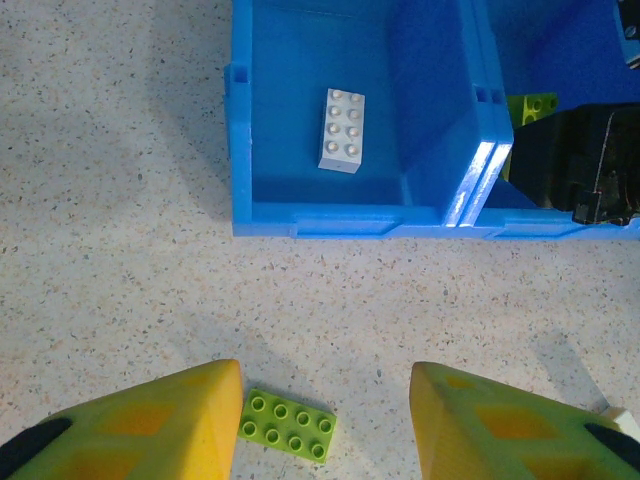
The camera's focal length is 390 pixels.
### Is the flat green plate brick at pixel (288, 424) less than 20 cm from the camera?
No.

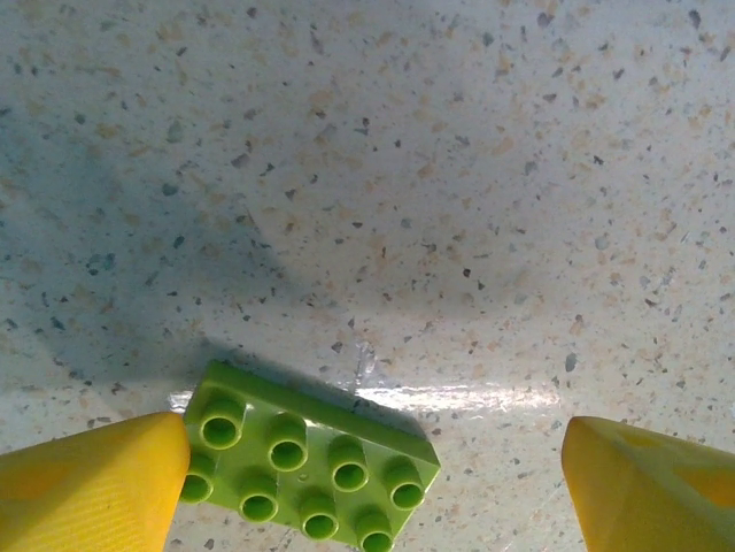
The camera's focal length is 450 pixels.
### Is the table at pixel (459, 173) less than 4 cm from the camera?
No.

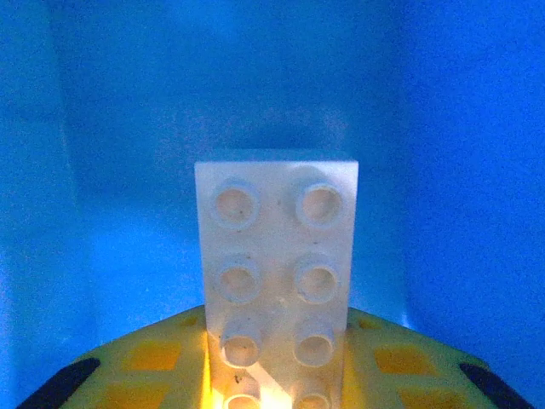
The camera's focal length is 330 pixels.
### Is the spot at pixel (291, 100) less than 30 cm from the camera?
Yes.

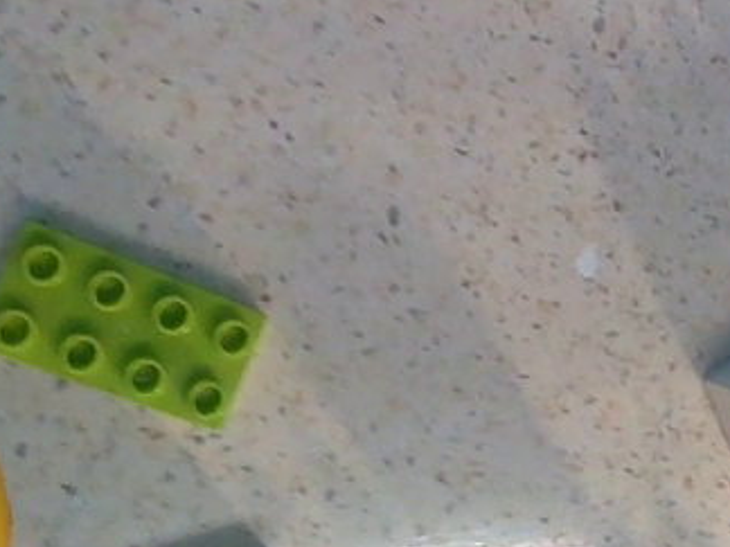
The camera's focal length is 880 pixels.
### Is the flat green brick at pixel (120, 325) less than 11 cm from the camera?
No.

